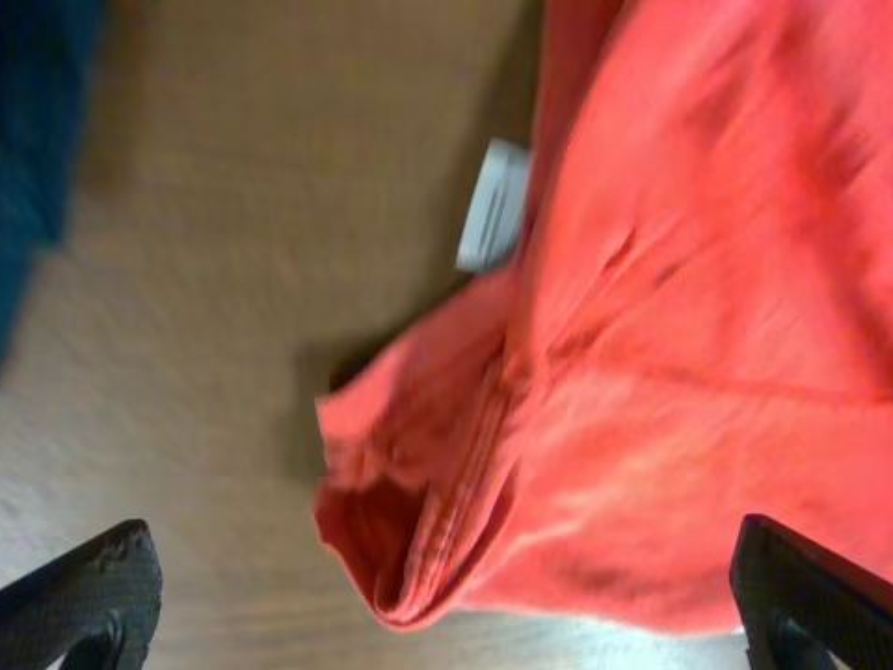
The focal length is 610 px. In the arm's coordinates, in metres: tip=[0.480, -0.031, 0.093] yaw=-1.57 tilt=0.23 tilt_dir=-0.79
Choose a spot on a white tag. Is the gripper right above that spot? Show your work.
White tag: at (499, 194)
Where the gripper would land: (396, 359)
Gap right in the image ≈ 0.031 m
Gap up in the image ≈ 0.048 m
Image right, in the arm's axes = (cos(yaw), sin(yaw)) = (cos(-1.57), sin(-1.57)) = (0.001, -1.000)
Image up, in the arm's axes = (-sin(yaw), cos(yaw)) = (1.000, 0.001)
Move = gap right · image right + gap up · image up = 0.031 · (0.001, -1.000) + 0.048 · (1.000, 0.001) = (0.048, -0.031) m
Goal = tip + move = (0.480, -0.031) + (0.048, -0.031) = (0.528, -0.062) m
Distance to move = √(0.048² + (-0.031)²) = 0.057 m
Lined up (within 0.02 m)? 0.057 ≥ 0.02, so no
